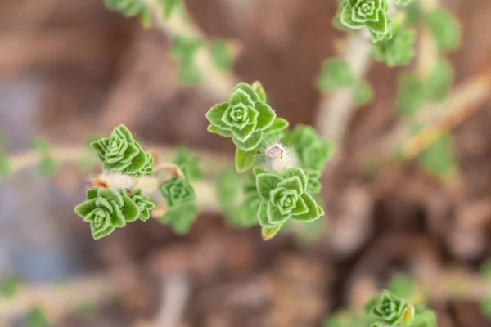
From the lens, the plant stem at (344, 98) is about 0.134 m away.
